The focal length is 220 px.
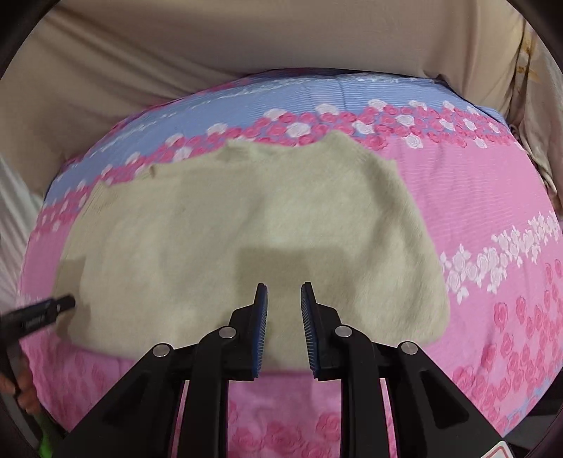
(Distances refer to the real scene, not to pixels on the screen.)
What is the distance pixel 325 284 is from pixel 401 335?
75 millimetres

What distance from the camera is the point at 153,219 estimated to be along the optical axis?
8.89 inches

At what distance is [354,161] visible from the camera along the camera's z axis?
226mm

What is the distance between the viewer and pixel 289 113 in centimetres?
33.2

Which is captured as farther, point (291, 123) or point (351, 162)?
point (291, 123)

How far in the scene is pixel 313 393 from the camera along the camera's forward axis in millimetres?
158

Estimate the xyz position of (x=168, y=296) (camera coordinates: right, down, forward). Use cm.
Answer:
(-10.6, 5.5, 17.8)

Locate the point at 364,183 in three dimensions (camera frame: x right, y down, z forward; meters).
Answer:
(0.085, -0.057, 0.213)

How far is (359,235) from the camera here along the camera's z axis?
7.19 inches

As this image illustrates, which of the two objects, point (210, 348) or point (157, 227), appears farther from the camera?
point (157, 227)

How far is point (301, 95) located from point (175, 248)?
34.5cm

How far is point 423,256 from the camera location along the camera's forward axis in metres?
0.152

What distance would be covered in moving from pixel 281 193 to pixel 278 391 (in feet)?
0.631

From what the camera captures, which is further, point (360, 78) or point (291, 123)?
point (360, 78)

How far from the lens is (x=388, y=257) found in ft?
0.530

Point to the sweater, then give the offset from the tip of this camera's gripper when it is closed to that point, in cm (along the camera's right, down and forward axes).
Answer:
(246, 229), offset (-3.4, -4.3, 7.2)

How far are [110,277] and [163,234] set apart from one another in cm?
8.9

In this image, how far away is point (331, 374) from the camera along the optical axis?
0.064 metres
